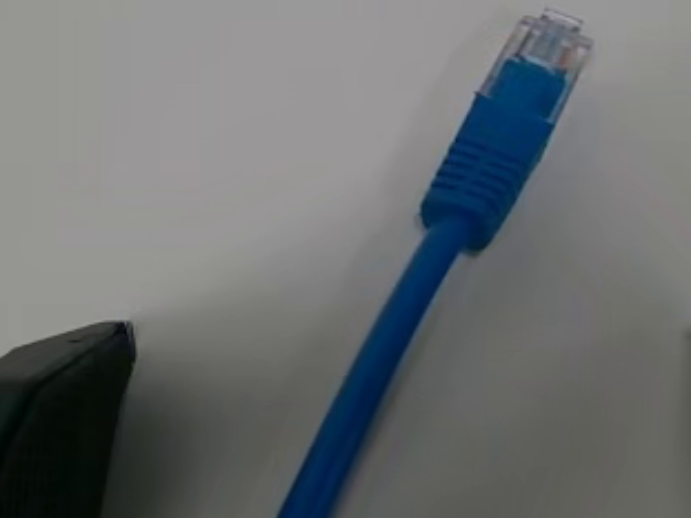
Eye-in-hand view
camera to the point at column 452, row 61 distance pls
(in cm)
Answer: ~13.0 cm.
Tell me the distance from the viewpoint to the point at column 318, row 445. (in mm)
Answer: ~89 mm.
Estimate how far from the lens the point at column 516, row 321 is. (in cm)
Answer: ~10.8 cm.
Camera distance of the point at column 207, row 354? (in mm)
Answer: ~102 mm.
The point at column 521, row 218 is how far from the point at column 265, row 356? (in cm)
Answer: ~3.9 cm.
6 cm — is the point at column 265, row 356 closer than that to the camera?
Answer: No.
